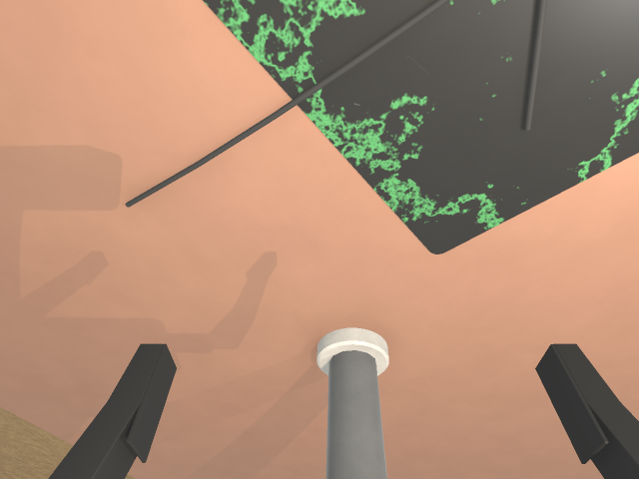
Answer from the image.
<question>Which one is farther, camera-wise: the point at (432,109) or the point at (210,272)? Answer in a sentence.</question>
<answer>That's the point at (210,272).</answer>
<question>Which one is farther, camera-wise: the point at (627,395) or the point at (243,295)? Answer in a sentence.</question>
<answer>That's the point at (627,395).</answer>
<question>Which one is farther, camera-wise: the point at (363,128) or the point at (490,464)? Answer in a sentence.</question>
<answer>That's the point at (490,464).</answer>
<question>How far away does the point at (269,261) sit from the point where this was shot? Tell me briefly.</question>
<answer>39.2 cm, roughly.</answer>
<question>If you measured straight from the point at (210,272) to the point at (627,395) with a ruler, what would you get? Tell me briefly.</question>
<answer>Approximately 59.4 cm.</answer>
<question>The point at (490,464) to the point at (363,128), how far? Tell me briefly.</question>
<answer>Roughly 71.8 cm.</answer>
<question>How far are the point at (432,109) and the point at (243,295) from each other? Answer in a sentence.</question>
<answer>It comes to 27.7 cm.</answer>
